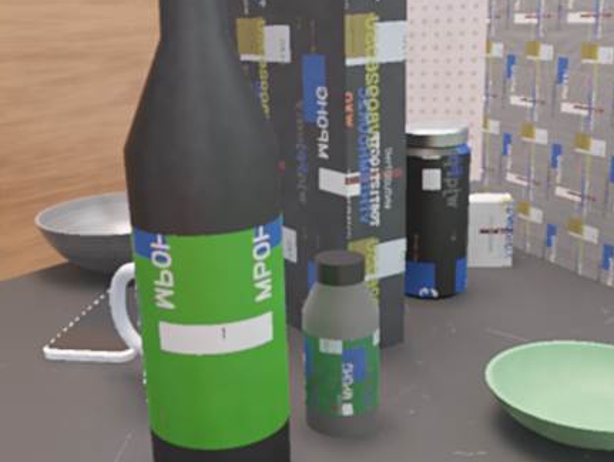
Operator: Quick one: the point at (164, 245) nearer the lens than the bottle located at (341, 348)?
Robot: yes
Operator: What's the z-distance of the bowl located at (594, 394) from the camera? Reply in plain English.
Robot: The distance from the camera to the bowl located at (594, 394) is 20.3 inches.
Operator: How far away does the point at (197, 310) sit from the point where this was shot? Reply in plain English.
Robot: From the viewpoint of this photo, the point at (197, 310) is 14.6 inches away.
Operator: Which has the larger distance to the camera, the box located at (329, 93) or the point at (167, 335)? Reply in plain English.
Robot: In terms of distance to the camera, between the box located at (329, 93) and the point at (167, 335) the larger belongs to the box located at (329, 93).
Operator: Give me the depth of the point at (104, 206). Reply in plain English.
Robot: The depth of the point at (104, 206) is 35.2 inches.
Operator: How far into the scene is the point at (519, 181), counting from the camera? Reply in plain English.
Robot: Measured from the camera, the point at (519, 181) is 32.5 inches away.
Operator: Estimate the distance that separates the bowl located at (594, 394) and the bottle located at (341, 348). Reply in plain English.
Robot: Going straight from the bowl located at (594, 394) to the bottle located at (341, 348) covers 6.9 inches.
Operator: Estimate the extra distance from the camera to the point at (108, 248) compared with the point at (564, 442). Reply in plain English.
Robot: Along the depth axis, the point at (108, 248) lies beyond the point at (564, 442) by 11.3 inches.
